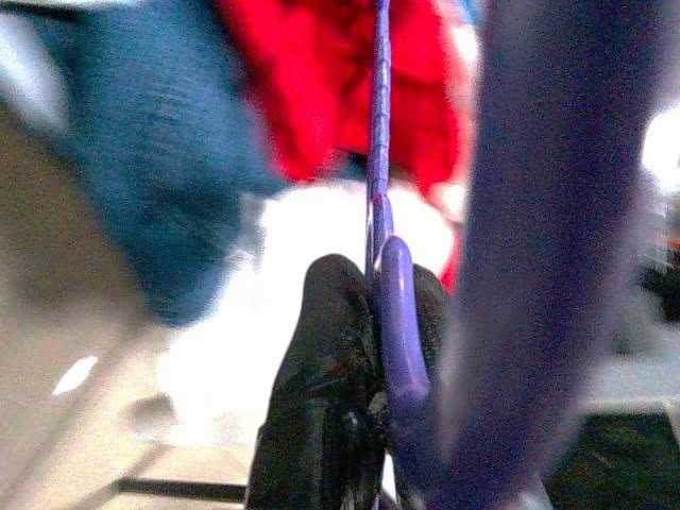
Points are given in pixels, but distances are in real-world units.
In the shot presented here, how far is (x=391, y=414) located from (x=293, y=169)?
5.30 inches

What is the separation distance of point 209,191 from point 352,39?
0.355ft

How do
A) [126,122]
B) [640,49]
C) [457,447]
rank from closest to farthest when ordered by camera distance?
[640,49] → [457,447] → [126,122]

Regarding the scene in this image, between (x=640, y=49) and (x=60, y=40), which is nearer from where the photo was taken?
(x=640, y=49)

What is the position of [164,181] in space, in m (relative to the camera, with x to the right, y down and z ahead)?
(-0.060, -0.024, 0.147)

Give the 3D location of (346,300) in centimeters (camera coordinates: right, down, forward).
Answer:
(0.1, 0.9, 7.4)

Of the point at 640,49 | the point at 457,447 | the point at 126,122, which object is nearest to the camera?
the point at 640,49

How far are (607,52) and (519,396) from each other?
4.0 centimetres

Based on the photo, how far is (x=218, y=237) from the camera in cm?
16.4

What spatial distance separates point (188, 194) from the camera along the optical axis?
149 millimetres

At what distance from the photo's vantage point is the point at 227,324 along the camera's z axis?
0.684 feet

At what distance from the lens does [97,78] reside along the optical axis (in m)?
0.140

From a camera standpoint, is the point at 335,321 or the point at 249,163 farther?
the point at 249,163

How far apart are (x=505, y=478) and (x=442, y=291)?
0.030m

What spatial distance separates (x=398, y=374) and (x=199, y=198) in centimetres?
11.1

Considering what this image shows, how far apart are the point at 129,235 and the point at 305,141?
0.256 ft

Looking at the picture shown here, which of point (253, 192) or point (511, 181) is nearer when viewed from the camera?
point (511, 181)

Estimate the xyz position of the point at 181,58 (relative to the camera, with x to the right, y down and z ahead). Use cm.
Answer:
(-5.4, -6.5, 14.5)

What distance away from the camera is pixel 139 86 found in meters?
0.141

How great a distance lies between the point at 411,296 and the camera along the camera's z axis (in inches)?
2.80

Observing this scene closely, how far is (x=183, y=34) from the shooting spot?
0.147 metres

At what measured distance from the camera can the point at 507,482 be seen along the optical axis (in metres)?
0.060

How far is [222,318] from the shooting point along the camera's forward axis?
8.11 inches
